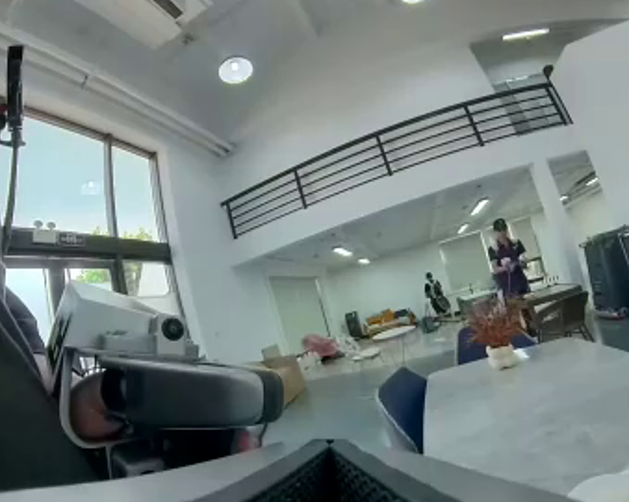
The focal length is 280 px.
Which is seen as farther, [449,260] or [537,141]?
[449,260]

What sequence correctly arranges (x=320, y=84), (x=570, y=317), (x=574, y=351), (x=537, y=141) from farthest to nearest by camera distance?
(x=320, y=84)
(x=537, y=141)
(x=570, y=317)
(x=574, y=351)

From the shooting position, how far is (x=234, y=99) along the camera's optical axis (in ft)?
16.834

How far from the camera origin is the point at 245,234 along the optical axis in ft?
17.397

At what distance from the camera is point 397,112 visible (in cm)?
443.9

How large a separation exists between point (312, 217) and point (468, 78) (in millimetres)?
3531

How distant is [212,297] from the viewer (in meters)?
4.328

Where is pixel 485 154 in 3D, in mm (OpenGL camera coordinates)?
(2579, 1575, -3930)

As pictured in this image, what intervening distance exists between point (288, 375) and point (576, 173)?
5.768 metres

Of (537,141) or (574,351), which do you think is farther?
(537,141)

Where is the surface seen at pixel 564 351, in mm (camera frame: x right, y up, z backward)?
(898, -320, -748)

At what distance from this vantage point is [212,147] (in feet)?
17.441

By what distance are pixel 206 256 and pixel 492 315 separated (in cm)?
439.7

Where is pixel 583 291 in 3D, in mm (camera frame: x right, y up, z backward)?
(2365, -251, -1869)

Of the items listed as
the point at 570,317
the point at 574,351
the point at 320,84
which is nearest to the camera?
the point at 574,351

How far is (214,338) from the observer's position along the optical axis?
4.041 meters

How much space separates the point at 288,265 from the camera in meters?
6.139

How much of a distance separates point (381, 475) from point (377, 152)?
489.5cm

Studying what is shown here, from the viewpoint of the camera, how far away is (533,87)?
3743 millimetres

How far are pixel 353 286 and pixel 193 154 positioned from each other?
421.6 cm

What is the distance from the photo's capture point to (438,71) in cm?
424.3

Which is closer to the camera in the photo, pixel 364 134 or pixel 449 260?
pixel 364 134

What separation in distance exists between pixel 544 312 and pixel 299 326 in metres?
4.642
